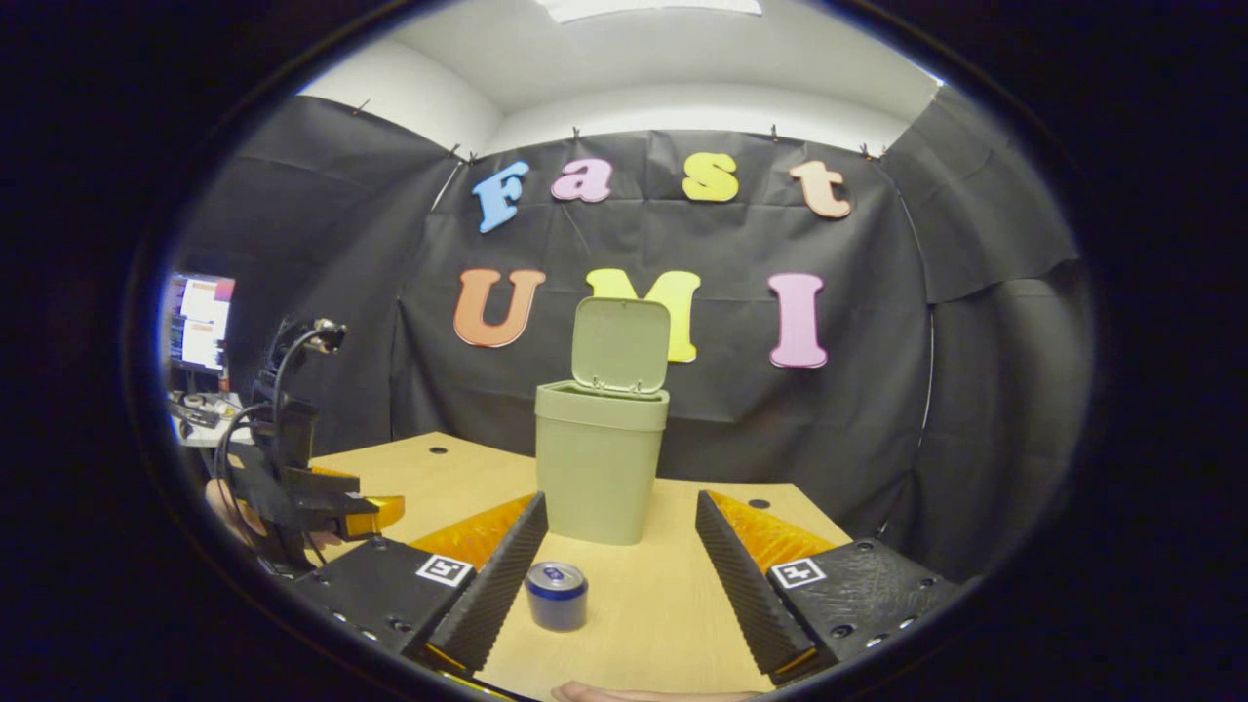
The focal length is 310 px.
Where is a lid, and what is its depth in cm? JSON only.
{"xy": [621, 330], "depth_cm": 61.7}
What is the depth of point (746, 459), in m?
0.80
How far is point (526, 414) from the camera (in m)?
0.91
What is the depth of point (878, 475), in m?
0.65
